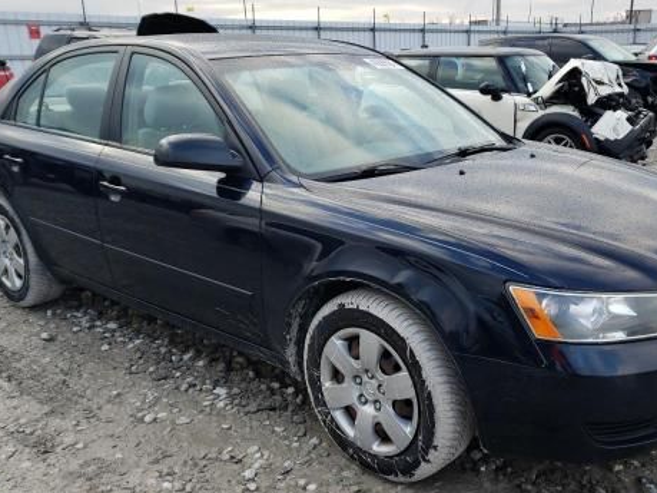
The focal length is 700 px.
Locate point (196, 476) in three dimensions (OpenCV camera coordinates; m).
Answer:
(-0.50, 0.87, 2.65)

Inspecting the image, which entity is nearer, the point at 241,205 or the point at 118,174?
the point at 241,205

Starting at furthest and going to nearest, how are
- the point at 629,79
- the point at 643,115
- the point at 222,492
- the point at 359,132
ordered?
the point at 629,79 → the point at 643,115 → the point at 359,132 → the point at 222,492

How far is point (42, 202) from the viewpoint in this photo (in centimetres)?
380

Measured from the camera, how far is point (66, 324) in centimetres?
412

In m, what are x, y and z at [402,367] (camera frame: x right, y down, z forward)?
(0.25, 0.41, 2.33)

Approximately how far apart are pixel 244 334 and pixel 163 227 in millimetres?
591

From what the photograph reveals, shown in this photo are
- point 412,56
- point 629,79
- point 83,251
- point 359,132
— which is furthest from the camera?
point 629,79

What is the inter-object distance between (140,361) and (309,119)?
1559 mm

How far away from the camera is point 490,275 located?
2097 millimetres

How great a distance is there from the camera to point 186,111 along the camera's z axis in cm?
310

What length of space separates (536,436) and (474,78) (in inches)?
278

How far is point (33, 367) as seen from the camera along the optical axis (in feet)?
11.8

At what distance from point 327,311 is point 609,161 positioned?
1671 millimetres

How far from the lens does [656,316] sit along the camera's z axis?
6.67 feet

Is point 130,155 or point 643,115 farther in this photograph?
point 643,115

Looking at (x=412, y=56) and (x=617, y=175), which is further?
(x=412, y=56)

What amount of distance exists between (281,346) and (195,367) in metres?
0.89

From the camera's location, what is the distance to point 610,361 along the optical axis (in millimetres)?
1973

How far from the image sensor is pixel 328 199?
2559 mm

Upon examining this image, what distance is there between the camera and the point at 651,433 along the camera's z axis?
6.84 feet

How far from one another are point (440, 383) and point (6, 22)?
19455 mm

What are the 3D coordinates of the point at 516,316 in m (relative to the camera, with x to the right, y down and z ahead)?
(0.56, 0.21, 2.05)
